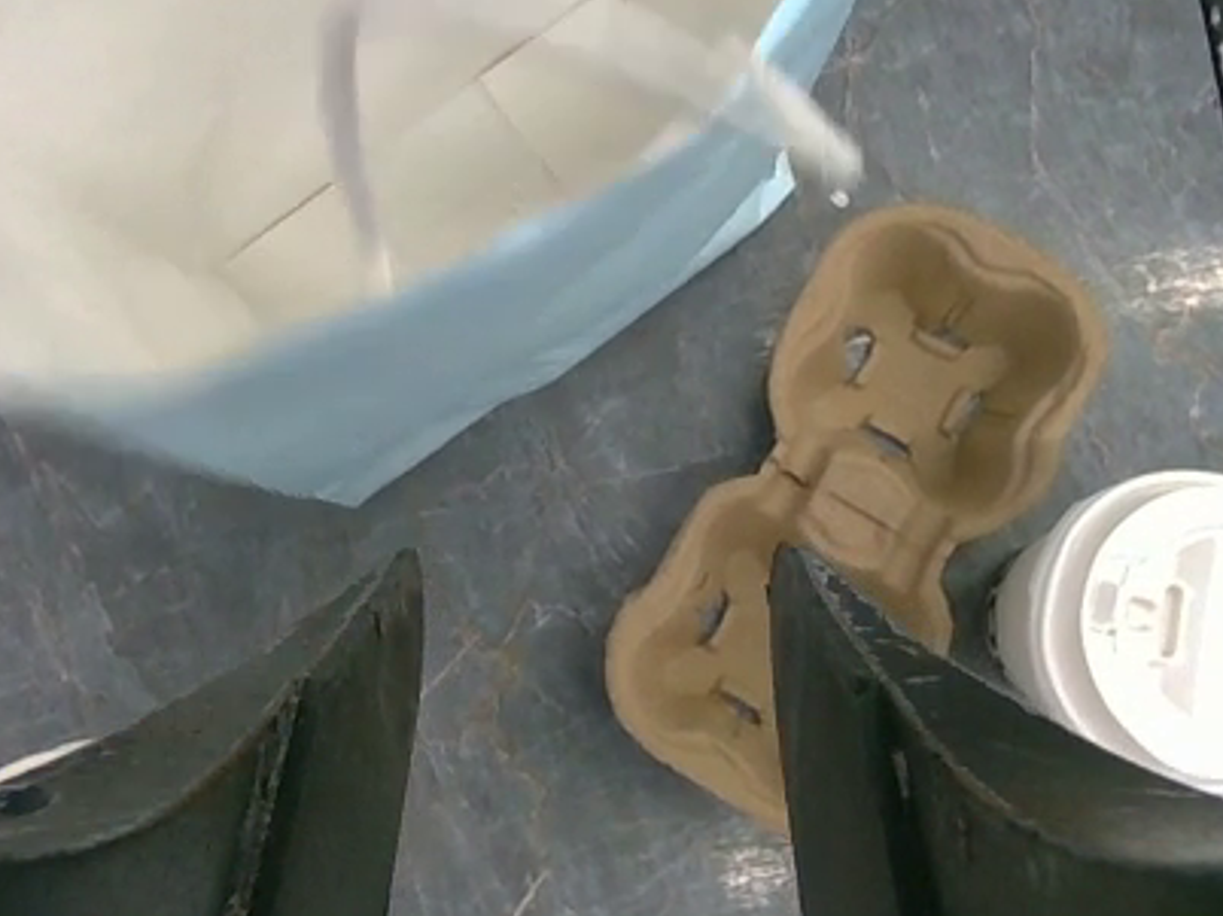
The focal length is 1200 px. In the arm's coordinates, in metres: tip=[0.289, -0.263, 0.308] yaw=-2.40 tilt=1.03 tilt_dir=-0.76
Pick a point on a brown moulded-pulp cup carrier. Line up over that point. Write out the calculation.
Brown moulded-pulp cup carrier: at (938, 363)
Going straight down, the gripper lands at: (686, 598)
Offset right in the picture ≈ 0.093 m
Offset up in the picture ≈ 0.087 m
Picture right, in the arm's axes = (cos(yaw), sin(yaw)) = (cos(-2.40), sin(-2.40)) = (-0.737, -0.675)
Picture up, in the arm's axes = (-sin(yaw), cos(yaw)) = (0.675, -0.737)
Move = offset right × picture right + offset up × picture up = 0.093 × (-0.737, -0.675) + 0.087 × (0.675, -0.737) = (-0.010, -0.127) m
Goal = tip + move = (0.289, -0.263) + (-0.010, -0.127) = (0.279, -0.390) m
Distance to move = √((-0.010)² + (-0.127)²) = 0.127 m
Already lined up (within 0.02 m)? 0.127 ≥ 0.02, so no
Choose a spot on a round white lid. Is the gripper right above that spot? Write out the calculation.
Round white lid: at (1221, 607)
Going straight down, the gripper lands at: (686, 598)
Offset right in the picture ≈ 0.147 m
Offset up in the picture ≈ -0.003 m
Picture right, in the arm's axes = (cos(yaw), sin(yaw)) = (cos(-2.40), sin(-2.40)) = (-0.737, -0.675)
Picture up, in the arm's axes = (-sin(yaw), cos(yaw)) = (0.675, -0.737)
Move = offset right × picture right + offset up × picture up = 0.147 × (-0.737, -0.675) + (-0.003) × (0.675, -0.737) = (-0.110, -0.097) m
Goal = tip + move = (0.289, -0.263) + (-0.110, -0.097) = (0.179, -0.360) m
Distance to move = √((-0.110)² + (-0.097)²) = 0.147 m
Lined up (within 0.02 m)? 0.147 ≥ 0.02, so no
